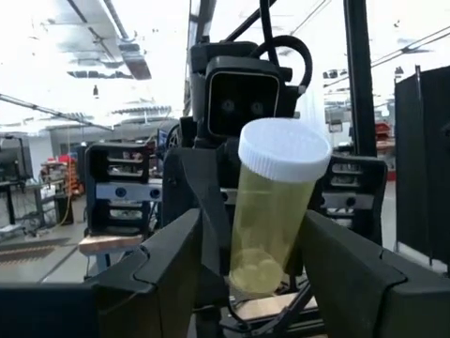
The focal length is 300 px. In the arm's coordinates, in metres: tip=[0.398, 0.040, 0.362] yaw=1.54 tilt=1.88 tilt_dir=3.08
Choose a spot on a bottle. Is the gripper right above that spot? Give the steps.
Bottle: at (269, 216)
Where the gripper would land: (261, 265)
Error right in the image ≈ 0.003 m
Error up in the image ≈ -0.017 m (measured parallel to the ground, though from here the point appears above the landing spot)
Image right, in the arm's axes = (cos(yaw), sin(yaw)) = (cos(1.54), sin(1.54)) = (0.031, 1.000)
Image up, in the arm's axes = (-sin(yaw), cos(yaw)) = (-1.000, 0.031)
Move = error right × image right + error up × image up = 0.003 × (0.031, 1.000) + (-0.017) × (-1.000, 0.031) = (0.017, 0.002) m
Target = tip + move = (0.398, 0.040) + (0.017, 0.002) = (0.415, 0.042) m
Length of the move = √(0.017² + 0.002²) = 0.017 m
Lined up (within 0.02 m)? 0.017 < 0.02, so yes
